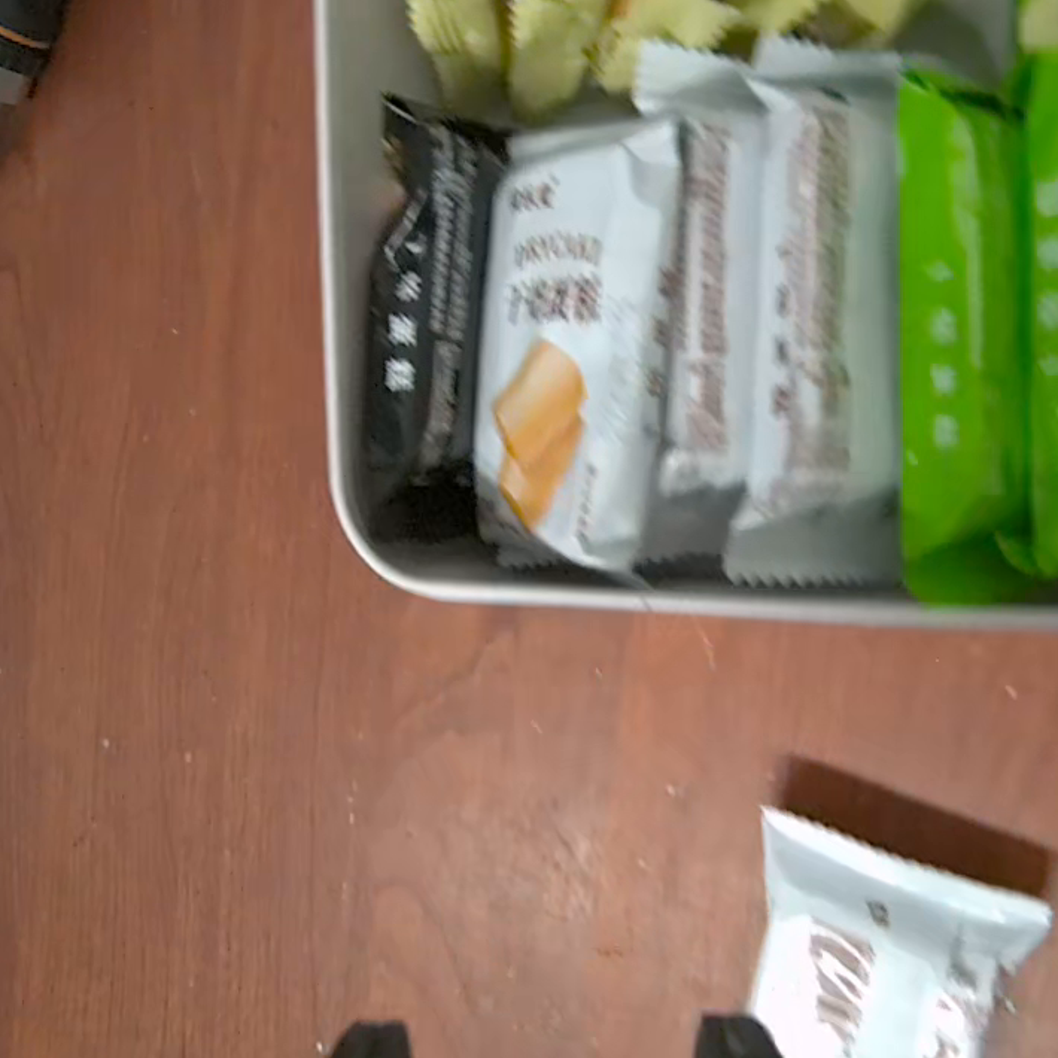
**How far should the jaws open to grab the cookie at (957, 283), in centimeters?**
1.9cm

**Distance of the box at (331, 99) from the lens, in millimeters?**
192mm

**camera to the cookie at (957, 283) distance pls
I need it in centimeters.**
15.3cm

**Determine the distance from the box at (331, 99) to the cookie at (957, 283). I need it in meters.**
0.119m

